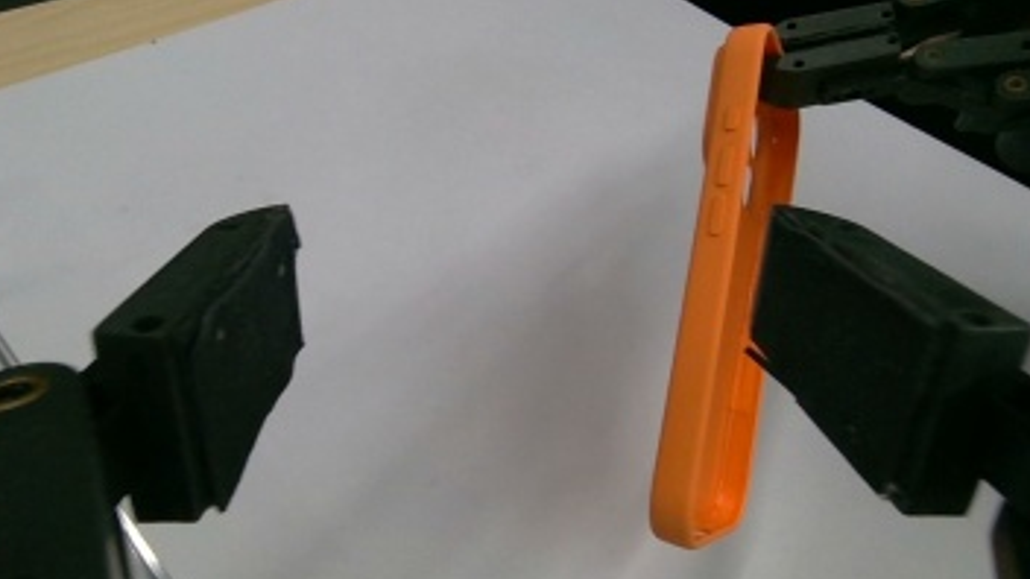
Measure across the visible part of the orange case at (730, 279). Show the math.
True size ≈ 15.1 cm
Opposite edges: (692, 544), (766, 29)
Apparent size = √((766 − 692)² + (544 − 29)²) = 520 px
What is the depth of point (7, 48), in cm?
37.3
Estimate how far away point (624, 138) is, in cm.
40.8
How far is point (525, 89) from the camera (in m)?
0.42
